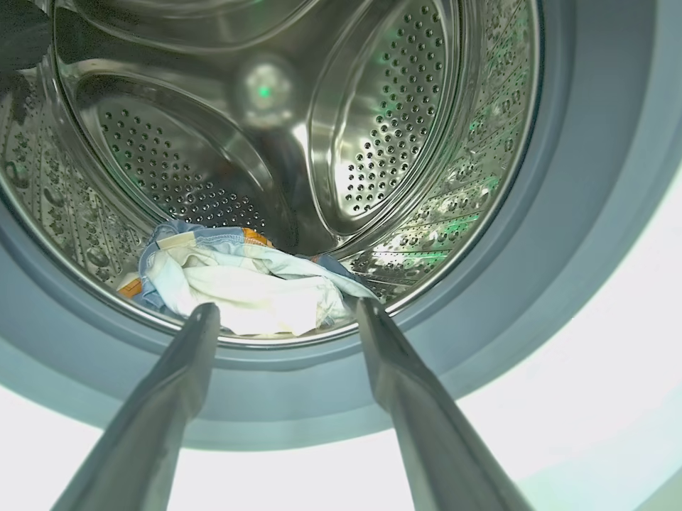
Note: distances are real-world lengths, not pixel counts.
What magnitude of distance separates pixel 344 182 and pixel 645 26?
332 mm

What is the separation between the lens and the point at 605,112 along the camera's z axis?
14.1 cm

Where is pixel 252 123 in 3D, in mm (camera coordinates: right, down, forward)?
(-107, -160, 405)

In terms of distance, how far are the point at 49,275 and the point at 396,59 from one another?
36.5cm

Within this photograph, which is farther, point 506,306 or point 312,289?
point 312,289

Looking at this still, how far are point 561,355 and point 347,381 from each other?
11.6 centimetres

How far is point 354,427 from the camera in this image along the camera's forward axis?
204 mm

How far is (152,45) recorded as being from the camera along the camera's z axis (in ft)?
1.090

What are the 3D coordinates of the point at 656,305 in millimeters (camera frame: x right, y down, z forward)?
(157, 25, 185)

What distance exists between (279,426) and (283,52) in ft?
1.176

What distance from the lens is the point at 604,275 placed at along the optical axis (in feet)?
0.558

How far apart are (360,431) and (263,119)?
1.143 ft

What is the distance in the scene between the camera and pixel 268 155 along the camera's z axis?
1.403 ft

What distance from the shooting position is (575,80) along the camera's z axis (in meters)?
0.154

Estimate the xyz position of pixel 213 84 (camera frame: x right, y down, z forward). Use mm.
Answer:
(-145, -196, 372)

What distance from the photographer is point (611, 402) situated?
0.210 m

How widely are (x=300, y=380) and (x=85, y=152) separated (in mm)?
334

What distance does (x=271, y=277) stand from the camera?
29.6 centimetres

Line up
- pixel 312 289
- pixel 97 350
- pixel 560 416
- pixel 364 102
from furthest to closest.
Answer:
pixel 364 102 > pixel 312 289 > pixel 560 416 > pixel 97 350

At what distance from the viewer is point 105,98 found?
342 millimetres

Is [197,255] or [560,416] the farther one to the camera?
[197,255]

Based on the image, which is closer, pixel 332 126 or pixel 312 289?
pixel 312 289

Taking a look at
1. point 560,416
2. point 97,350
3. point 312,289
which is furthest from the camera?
point 312,289
